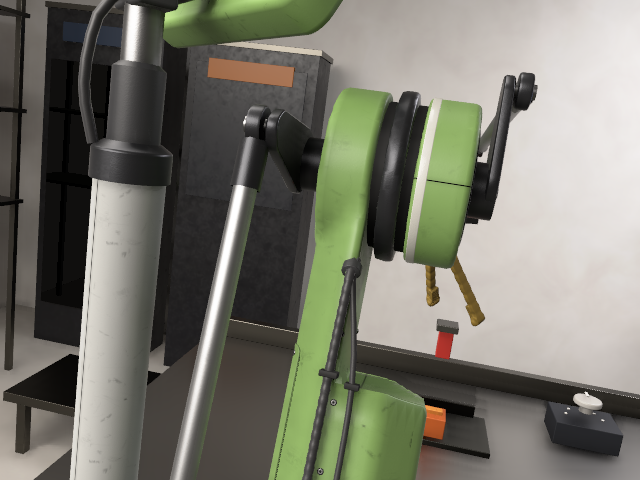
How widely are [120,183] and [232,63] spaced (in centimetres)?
281.9

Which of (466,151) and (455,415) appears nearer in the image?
(466,151)

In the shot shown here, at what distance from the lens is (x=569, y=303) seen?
3397mm

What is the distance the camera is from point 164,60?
10.479ft

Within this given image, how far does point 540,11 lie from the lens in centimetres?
318.8

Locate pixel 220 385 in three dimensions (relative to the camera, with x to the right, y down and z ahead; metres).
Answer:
(-0.215, 0.314, 1.284)

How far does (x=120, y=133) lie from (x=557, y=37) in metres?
3.277

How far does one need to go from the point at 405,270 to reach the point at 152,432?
262.3 centimetres

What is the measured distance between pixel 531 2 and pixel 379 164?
3.254m

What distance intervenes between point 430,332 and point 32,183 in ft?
9.076

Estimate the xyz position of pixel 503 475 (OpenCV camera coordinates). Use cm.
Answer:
(33.2, 42.6, 107.6)

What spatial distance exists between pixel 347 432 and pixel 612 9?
3414 mm

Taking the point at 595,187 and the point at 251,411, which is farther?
the point at 595,187

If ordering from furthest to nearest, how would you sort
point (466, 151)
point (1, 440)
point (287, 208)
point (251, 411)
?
point (287, 208)
point (1, 440)
point (251, 411)
point (466, 151)

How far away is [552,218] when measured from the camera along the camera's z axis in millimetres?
3343

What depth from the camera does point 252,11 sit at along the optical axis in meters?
0.377

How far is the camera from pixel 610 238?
3299 mm

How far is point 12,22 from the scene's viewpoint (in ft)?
12.152

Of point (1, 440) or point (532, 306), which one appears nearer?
point (1, 440)

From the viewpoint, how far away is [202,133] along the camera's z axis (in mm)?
3177

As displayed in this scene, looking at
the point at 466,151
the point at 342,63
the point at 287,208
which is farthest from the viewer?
the point at 342,63

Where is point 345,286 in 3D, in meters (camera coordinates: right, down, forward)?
(0.016, 0.029, 0.372)

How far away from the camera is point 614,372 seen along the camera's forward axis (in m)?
3.408
